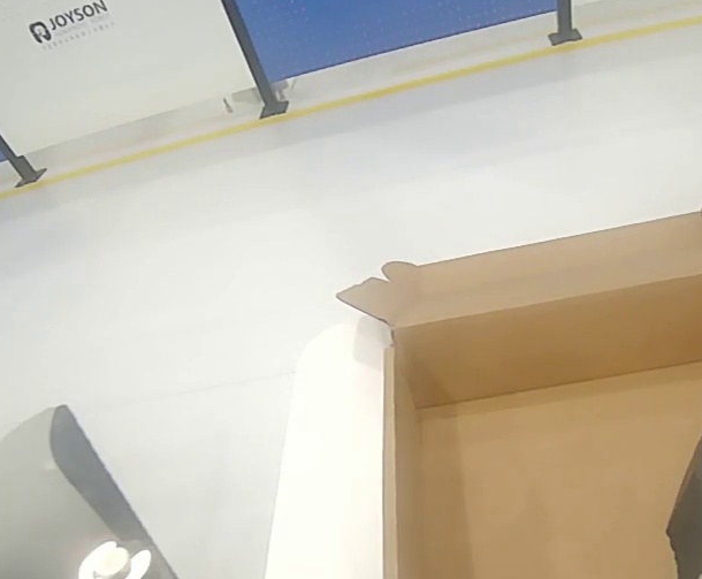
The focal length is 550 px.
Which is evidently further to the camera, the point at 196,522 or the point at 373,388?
the point at 196,522

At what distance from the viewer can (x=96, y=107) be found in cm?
344.9

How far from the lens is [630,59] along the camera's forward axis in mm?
2595

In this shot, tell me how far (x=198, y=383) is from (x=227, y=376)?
0.094 metres

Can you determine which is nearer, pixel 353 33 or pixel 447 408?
pixel 447 408

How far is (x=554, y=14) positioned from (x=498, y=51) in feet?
1.029

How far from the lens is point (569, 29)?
9.557ft

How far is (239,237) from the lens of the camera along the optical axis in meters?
2.364

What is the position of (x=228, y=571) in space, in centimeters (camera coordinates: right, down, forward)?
(-28.9, 63.5, 119.6)

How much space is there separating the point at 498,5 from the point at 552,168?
4.075ft

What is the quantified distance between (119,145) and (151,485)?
2626 millimetres

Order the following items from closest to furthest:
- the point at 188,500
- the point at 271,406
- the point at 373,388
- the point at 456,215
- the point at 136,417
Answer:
the point at 373,388 → the point at 188,500 → the point at 271,406 → the point at 136,417 → the point at 456,215

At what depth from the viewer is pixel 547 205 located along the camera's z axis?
1901 mm

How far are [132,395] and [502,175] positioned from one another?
59.27 inches

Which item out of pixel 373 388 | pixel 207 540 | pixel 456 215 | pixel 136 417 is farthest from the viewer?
pixel 456 215

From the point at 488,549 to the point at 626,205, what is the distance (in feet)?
5.708

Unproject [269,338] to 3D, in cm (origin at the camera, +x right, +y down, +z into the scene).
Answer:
(-25.6, 15.8, 180.4)

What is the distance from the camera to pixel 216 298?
2.068 metres

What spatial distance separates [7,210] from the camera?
340.5 centimetres

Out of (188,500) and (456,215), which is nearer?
(188,500)

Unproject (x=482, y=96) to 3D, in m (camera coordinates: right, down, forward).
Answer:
(0.617, -0.890, 2.722)

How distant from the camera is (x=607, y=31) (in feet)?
9.520

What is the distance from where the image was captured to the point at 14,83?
3.380 m
